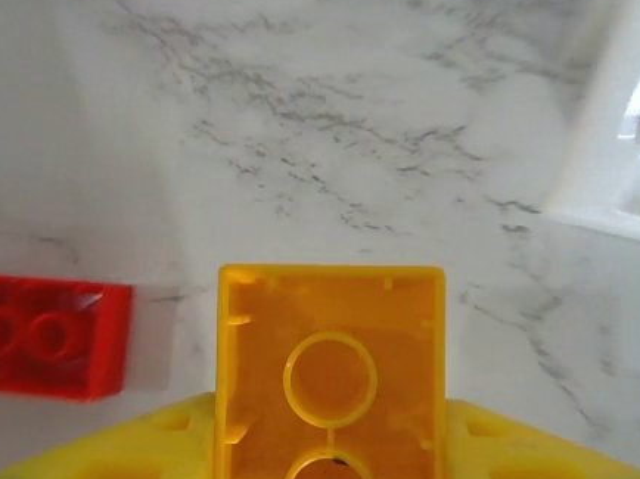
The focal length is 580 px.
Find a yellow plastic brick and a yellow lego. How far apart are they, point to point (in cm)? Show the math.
Yellow plastic brick: at (331, 407), depth ≈ 8.2 cm
Yellow lego: at (328, 445), depth ≈ 8.0 cm
Gap in the image plane ≈ 0.5 cm
Depth gap = 8.2 - 8.0 = 0.2 cm
Straight-line distance = √(gap in the image plane² + depth gap²) = √(0.5² + 0.2²) = 0.5 cm
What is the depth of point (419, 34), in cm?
18.1
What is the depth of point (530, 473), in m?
0.070
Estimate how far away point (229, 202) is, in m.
0.180
